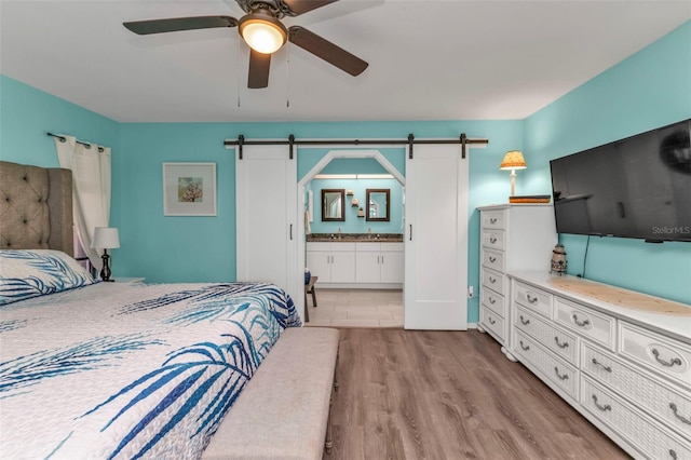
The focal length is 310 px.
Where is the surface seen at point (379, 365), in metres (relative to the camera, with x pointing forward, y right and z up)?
(2.75, 0.30, -1.19)

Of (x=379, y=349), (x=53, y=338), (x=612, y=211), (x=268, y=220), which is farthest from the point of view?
(x=268, y=220)

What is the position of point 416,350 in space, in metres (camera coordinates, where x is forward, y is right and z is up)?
(3.07, 0.69, -1.18)

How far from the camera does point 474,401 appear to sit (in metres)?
2.21

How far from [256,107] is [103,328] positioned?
2.44 m

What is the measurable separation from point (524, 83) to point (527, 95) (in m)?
0.31

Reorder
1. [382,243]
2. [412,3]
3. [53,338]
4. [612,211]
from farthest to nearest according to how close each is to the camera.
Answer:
1. [382,243]
2. [612,211]
3. [412,3]
4. [53,338]

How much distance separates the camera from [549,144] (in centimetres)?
310

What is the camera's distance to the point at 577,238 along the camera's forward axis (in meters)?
2.63

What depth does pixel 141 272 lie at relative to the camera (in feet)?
12.4

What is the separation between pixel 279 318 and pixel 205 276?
1932mm

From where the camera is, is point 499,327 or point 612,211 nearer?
point 612,211

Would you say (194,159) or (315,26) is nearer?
(315,26)

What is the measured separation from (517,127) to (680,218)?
2226 millimetres

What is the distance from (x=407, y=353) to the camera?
9.84ft

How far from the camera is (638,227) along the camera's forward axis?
6.30ft

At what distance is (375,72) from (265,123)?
5.67 ft

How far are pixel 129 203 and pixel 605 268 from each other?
15.7ft

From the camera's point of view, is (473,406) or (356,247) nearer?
(473,406)

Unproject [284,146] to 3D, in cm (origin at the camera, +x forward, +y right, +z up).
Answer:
(364, -71, 97)

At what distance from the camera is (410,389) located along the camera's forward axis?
93.0 inches

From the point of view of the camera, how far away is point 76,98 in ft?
9.70

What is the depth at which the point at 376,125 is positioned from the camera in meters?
3.63
